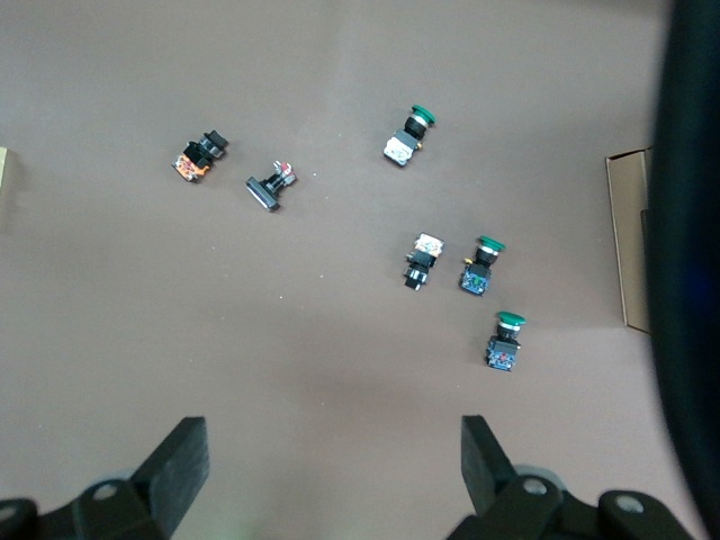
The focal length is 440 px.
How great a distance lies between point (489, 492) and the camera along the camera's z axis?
0.120 metres

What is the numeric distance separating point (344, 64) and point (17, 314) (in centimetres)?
61.4

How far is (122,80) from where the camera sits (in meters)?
0.622

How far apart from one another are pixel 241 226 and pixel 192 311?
146 mm

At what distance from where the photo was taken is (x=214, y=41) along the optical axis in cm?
61.4

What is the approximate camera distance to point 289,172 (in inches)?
23.89

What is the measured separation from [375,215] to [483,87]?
0.234m

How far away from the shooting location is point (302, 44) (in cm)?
61.1

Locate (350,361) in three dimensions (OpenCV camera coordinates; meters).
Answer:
(-0.018, 0.133, 0.643)

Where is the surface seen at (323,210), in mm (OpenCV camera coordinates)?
(-56, -87, 627)

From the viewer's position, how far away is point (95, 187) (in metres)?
0.635

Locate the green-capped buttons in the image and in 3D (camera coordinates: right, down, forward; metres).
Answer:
(477,266), at (0.160, -0.008, 0.606)

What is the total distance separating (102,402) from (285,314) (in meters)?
0.315

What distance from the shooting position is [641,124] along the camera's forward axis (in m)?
0.605

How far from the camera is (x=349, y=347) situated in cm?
64.1
